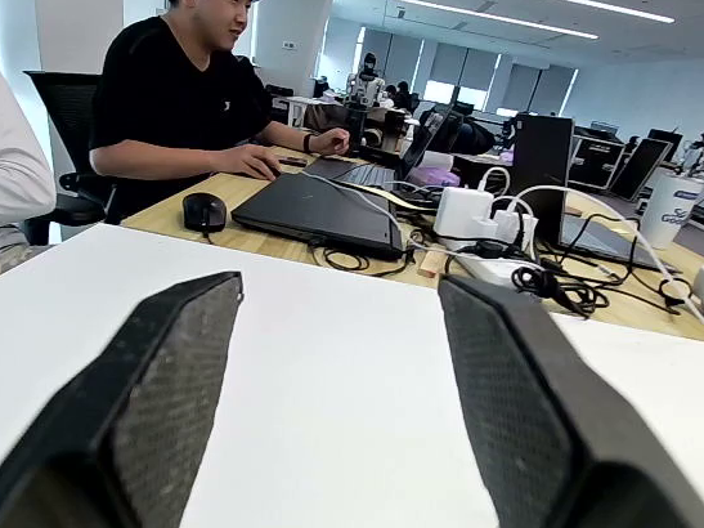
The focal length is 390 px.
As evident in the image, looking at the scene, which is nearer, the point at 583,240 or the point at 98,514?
the point at 98,514

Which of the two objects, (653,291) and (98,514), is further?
(653,291)

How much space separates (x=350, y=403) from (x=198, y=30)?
954 millimetres

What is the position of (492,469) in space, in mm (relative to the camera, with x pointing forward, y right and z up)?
(71, 26, -38)

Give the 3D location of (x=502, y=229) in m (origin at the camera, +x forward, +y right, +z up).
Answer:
(0.589, 0.223, 0.051)

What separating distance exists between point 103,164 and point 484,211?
0.808 meters

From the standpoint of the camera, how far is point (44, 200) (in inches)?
28.40

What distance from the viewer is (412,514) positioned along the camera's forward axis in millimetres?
222

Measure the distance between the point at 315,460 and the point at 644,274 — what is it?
2.284 ft

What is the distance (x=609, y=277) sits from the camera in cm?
64.8

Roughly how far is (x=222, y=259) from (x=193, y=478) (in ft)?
1.382

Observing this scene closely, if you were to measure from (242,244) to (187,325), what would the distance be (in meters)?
0.482

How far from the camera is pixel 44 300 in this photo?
13.43 inches

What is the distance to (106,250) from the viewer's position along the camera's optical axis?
17.62 inches

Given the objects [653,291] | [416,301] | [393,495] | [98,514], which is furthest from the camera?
[653,291]

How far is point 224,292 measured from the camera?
88mm

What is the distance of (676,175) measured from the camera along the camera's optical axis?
2.993 feet

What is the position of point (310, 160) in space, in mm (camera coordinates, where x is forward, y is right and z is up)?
(1139, -121, 301)

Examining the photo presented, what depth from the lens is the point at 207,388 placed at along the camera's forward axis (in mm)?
80

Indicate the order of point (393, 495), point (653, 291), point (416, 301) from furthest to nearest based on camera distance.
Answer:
point (653, 291)
point (416, 301)
point (393, 495)

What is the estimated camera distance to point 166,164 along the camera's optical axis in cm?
84.7

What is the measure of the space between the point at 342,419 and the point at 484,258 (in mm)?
380

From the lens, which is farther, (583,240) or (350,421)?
(583,240)
